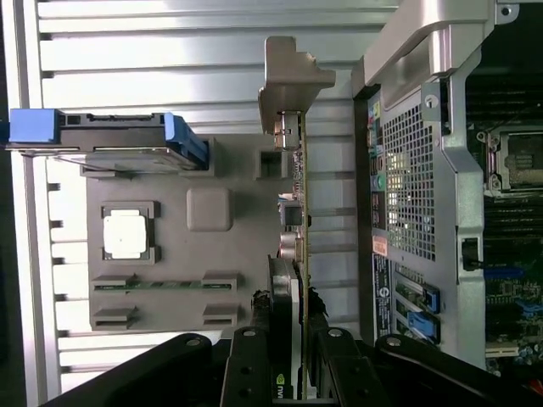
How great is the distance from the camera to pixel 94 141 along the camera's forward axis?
8.00 inches

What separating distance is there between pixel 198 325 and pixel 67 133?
23.3 centimetres

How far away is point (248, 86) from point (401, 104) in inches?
6.50

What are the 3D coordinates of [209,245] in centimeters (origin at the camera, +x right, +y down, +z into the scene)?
(-6.6, 4.1, 35.7)

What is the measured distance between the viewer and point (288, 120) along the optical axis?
0.14m

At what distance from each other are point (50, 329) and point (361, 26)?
1.547 feet

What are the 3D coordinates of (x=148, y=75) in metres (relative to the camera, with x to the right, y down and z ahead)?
(-0.131, -0.142, 0.357)

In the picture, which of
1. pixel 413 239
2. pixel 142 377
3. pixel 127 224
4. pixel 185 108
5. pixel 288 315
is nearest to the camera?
pixel 142 377

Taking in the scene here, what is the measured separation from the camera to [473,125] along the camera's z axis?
34.9 centimetres

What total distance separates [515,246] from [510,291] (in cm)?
4.9

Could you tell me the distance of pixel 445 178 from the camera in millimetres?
209

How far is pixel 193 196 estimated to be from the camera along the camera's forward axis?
0.708 feet

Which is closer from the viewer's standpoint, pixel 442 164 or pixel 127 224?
pixel 442 164

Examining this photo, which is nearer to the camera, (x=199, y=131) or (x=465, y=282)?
(x=465, y=282)

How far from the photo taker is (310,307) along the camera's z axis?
0.460 ft

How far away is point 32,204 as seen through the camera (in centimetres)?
35.7

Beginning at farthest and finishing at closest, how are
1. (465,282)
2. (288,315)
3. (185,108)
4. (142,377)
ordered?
(185,108) > (465,282) > (288,315) > (142,377)

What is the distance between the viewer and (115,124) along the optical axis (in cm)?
20.4

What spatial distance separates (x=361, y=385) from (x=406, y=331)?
0.910 ft

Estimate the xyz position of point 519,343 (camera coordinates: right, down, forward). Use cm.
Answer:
(26.8, 14.7, 35.5)

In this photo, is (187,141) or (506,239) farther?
(506,239)

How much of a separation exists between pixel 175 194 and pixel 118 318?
13.6 centimetres

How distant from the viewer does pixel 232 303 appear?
35.9 cm
